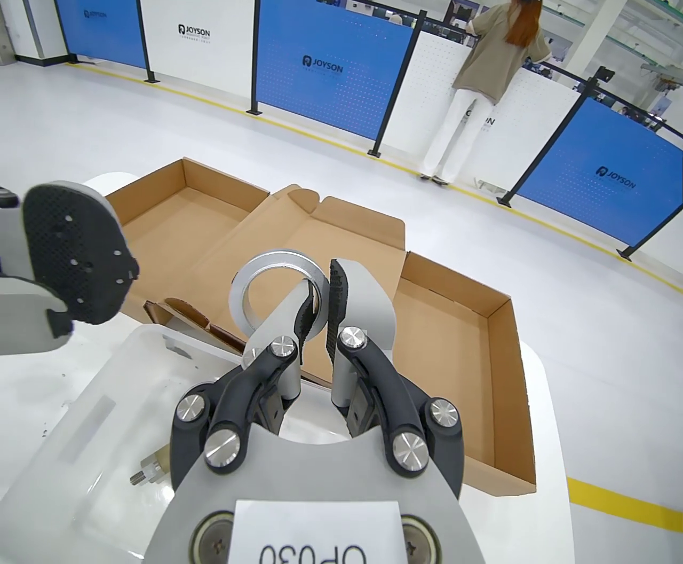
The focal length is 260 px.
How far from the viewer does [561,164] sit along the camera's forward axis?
2.254 metres

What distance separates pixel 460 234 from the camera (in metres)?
2.033

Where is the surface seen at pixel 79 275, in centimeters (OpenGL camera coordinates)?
(-10.0, 0.1, -10.3)

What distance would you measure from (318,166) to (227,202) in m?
1.854

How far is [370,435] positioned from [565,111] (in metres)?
3.206

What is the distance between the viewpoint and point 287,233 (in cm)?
47.3

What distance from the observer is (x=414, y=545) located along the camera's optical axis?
0.048 meters

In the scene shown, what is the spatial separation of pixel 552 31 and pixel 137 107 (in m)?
4.198

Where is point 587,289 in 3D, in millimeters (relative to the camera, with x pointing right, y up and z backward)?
(2142, -95, -1934)

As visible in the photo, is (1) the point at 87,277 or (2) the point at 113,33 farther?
(2) the point at 113,33

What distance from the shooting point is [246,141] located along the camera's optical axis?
227.2cm

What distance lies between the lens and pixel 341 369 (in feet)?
0.284

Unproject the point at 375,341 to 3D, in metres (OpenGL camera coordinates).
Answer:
(0.018, -0.023, -0.092)

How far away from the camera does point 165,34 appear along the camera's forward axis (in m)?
2.487

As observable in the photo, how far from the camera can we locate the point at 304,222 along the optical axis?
0.510 meters

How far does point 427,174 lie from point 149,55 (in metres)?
3.268

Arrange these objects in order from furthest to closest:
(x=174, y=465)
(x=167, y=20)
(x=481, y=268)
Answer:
(x=167, y=20) > (x=481, y=268) > (x=174, y=465)

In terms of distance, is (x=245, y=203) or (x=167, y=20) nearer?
(x=245, y=203)

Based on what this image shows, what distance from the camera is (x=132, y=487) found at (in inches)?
9.82

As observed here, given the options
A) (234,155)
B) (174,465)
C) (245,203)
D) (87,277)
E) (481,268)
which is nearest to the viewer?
(174,465)

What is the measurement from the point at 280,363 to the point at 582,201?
11.684 feet

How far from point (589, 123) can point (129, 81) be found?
14.993 feet

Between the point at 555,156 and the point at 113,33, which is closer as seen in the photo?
the point at 555,156
